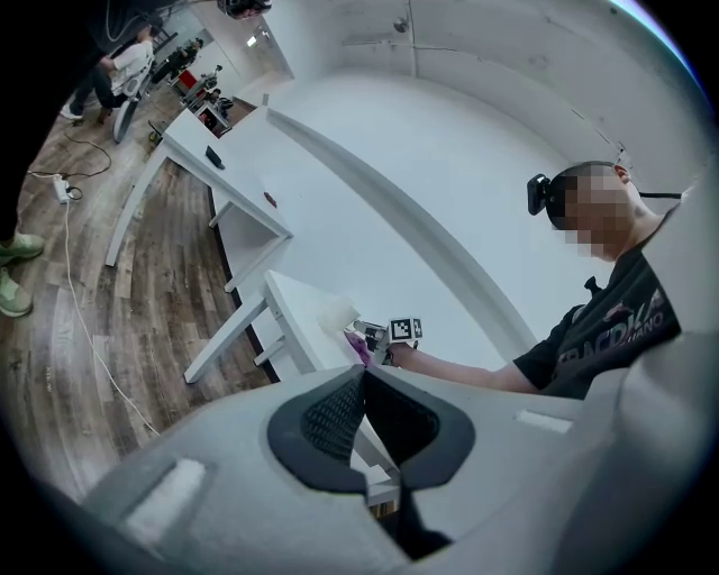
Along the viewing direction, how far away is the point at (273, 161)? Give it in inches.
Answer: 57.7in
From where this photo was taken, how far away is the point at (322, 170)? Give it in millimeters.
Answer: 1281mm
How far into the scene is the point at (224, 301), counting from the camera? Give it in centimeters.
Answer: 108.7cm
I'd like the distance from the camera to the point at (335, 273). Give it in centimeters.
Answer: 106.0cm
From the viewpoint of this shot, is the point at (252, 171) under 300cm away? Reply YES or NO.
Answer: YES
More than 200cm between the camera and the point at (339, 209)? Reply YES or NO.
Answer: NO
